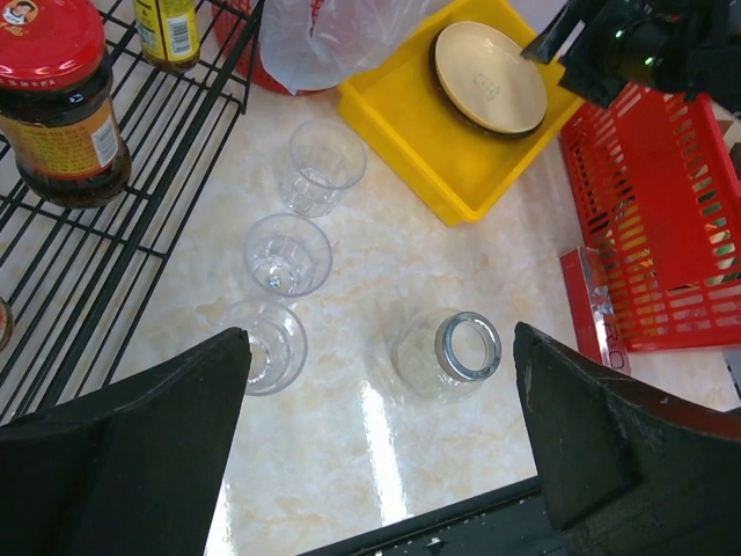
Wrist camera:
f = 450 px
1. Which way should a wrist camera swing, right or left, to re-center its view from the red lid to the jar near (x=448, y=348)?
right
2. If objects are stored in an array ordered by image column, with index 0 at the left, which gets the last index: the jar or the red lid?
the jar
3. If the red lid were moved to exactly where the jar is, would it look bigger in the photo?
no
4. Suppose both were swapped for identical balls at the same spots. Which ball would appear tinier, the jar or the red lid?
the jar
